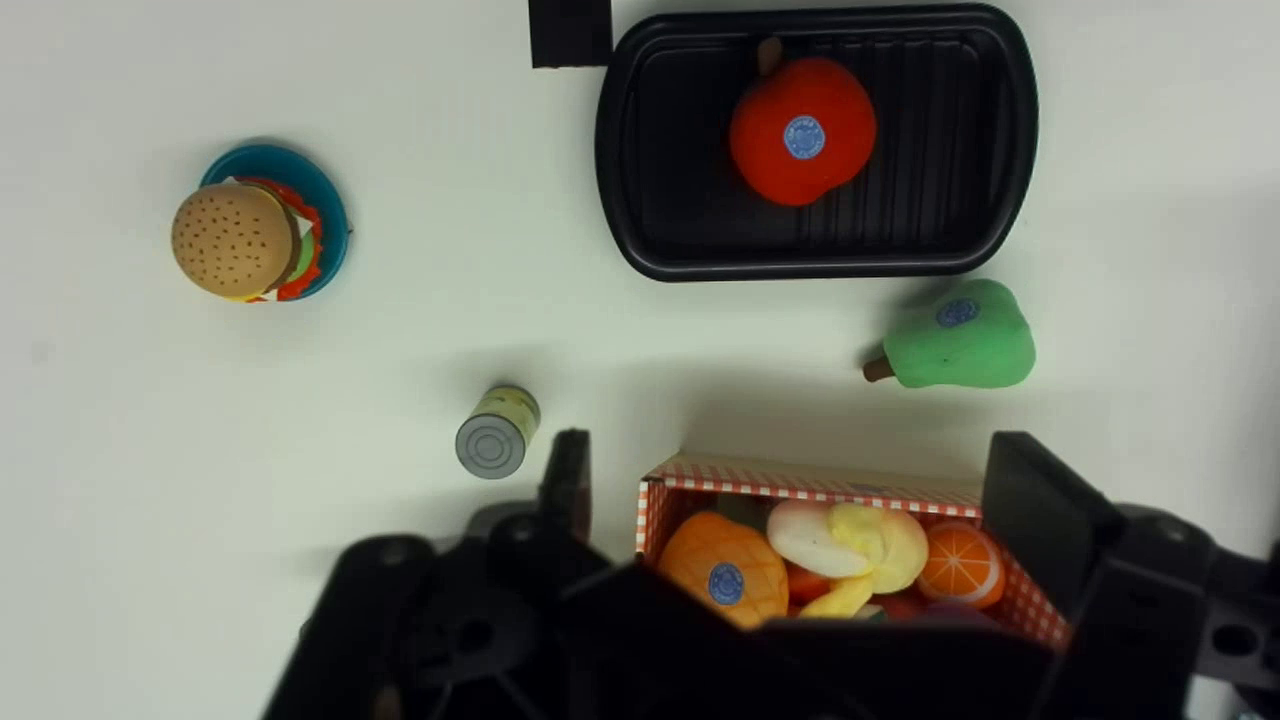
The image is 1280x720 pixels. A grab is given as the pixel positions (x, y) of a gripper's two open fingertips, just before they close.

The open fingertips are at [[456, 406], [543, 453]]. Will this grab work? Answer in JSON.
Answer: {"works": true}

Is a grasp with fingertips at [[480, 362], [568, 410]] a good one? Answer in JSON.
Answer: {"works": false, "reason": "slips"}

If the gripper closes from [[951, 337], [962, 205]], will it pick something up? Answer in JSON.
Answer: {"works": false, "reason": "finger_hits_object"}

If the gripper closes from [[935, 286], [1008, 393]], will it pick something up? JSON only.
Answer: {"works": true}

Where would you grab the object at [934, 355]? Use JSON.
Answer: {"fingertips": [[938, 400], [987, 264]]}

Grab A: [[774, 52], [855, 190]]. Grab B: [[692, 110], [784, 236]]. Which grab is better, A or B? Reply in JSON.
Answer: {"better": "A", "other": "slips"}

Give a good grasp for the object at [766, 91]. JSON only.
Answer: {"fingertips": [[787, 49], [810, 214]]}

